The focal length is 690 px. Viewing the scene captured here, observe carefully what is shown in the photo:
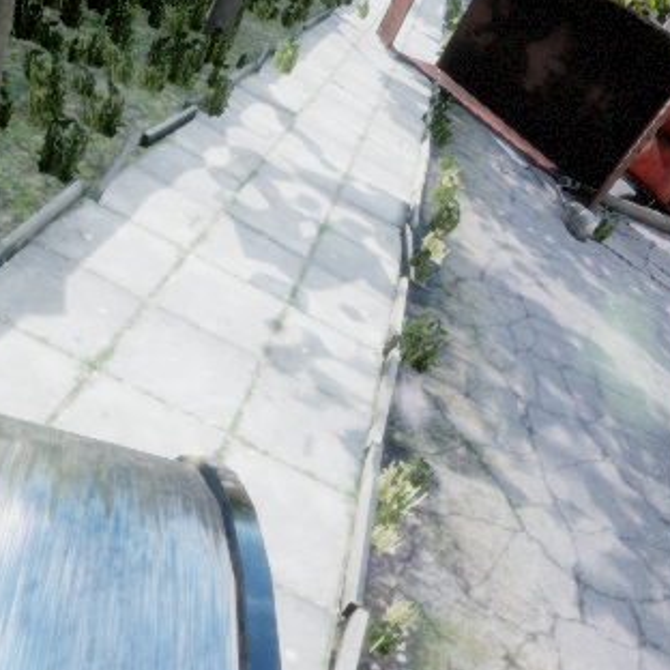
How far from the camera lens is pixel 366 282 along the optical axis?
24.5 ft

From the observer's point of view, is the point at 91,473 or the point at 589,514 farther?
the point at 589,514

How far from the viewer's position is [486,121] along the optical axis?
54.1 feet

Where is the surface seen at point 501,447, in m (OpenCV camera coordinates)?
(1.46, 1.03, 6.16)

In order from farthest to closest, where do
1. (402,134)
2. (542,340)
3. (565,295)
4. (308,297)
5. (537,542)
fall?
(402,134)
(565,295)
(542,340)
(308,297)
(537,542)

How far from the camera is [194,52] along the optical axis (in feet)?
32.6

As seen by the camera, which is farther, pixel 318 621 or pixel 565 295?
pixel 565 295

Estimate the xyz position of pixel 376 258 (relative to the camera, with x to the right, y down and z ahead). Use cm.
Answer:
(45, -82, 808)

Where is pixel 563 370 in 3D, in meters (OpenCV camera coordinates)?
(2.60, 0.46, 8.14)

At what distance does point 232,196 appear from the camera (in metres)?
7.54

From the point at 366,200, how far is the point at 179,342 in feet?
15.6

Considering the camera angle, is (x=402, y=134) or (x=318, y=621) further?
(x=402, y=134)

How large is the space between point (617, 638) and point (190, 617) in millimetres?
4716

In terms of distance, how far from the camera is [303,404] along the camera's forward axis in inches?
207

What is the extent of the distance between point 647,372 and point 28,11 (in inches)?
342

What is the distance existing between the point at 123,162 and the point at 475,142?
9.85 meters

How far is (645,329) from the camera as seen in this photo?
35.3 ft

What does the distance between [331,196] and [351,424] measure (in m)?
4.27

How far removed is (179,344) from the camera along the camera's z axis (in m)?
5.11

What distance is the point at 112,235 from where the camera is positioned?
19.2 ft

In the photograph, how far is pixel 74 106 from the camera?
292 inches

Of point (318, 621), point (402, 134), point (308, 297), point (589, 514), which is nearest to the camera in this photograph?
point (318, 621)

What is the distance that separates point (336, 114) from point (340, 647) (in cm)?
963
